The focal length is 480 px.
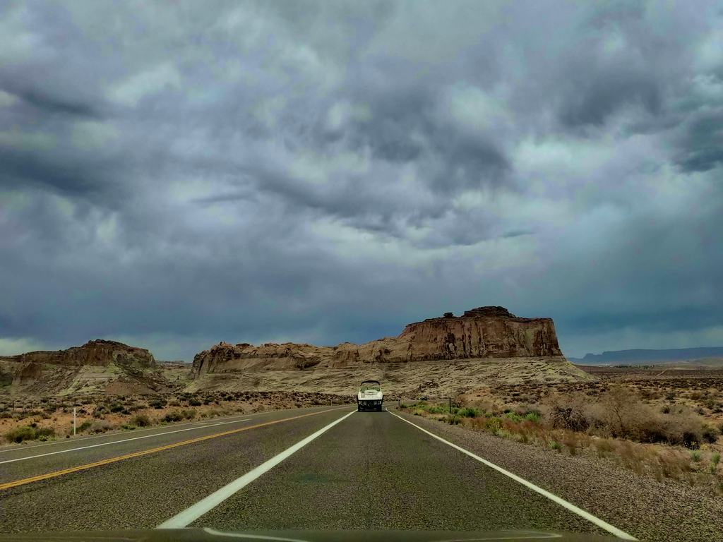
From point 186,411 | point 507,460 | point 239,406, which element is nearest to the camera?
point 507,460

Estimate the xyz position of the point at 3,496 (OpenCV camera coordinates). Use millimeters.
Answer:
(-4766, 3007, 6430)

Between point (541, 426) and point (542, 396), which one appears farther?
point (542, 396)

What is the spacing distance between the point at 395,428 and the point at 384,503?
506 inches

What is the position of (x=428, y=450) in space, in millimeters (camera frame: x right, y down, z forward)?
(1614, 4301, 11547)

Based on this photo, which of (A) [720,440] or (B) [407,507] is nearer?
(B) [407,507]

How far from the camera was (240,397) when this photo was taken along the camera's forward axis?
2151 inches

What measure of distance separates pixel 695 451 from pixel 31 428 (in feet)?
81.3

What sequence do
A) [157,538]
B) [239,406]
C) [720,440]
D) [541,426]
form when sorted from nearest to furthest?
[157,538]
[720,440]
[541,426]
[239,406]

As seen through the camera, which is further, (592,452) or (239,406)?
(239,406)

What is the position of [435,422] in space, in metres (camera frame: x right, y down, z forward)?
(3.79, 7.70, 24.52)

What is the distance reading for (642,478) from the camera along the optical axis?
8.51 metres

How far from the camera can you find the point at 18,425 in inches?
894

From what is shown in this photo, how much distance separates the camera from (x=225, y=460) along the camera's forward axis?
9.59 meters

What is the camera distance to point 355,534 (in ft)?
14.8

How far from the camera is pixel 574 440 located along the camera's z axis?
47.6 ft

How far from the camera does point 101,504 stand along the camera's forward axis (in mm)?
5828

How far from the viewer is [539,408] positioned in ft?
93.4

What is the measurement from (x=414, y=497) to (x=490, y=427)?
46.2ft

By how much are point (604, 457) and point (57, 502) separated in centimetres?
1109

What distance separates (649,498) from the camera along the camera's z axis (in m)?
6.72

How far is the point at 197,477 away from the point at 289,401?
5086cm

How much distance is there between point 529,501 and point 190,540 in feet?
13.6
